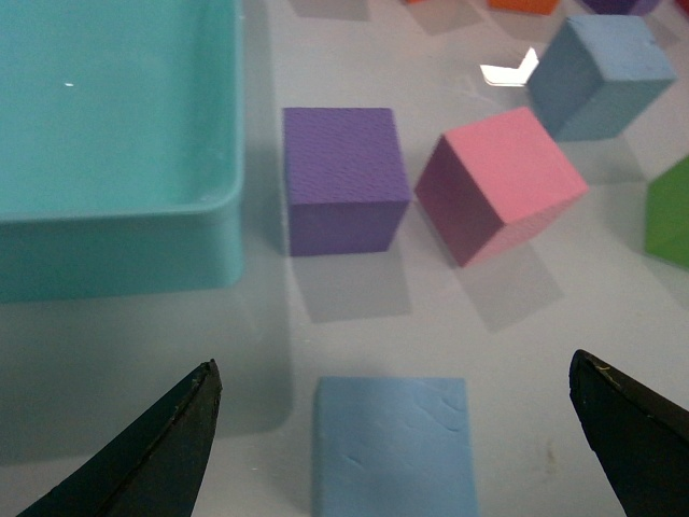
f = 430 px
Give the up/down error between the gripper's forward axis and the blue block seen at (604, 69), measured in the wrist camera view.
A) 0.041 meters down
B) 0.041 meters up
B

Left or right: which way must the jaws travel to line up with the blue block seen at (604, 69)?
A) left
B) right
B

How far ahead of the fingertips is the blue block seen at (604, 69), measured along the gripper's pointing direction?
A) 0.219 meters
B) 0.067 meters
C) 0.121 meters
A

